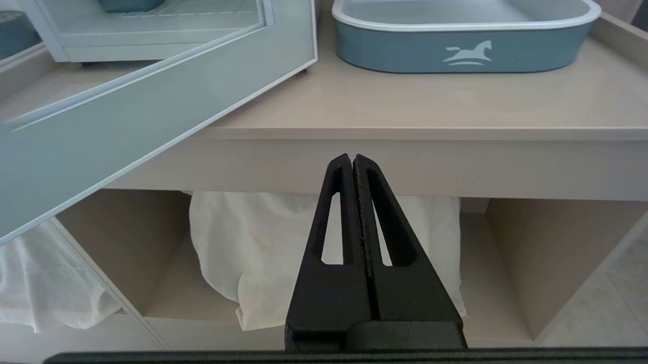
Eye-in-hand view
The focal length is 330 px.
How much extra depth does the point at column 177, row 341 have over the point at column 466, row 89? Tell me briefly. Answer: Around 0.398 m, I think.
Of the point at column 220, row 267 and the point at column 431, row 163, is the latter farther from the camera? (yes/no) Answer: No.
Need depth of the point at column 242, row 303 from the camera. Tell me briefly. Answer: 0.688 m, roughly.
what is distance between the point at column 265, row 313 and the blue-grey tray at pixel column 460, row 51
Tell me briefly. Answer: Best guess: 0.586 m.
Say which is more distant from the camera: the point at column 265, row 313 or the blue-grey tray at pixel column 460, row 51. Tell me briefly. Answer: The point at column 265, row 313, I'd say.
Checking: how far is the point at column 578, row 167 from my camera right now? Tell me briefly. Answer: About 0.353 m.
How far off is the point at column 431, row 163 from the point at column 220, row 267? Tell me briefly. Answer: Roughly 0.501 m.
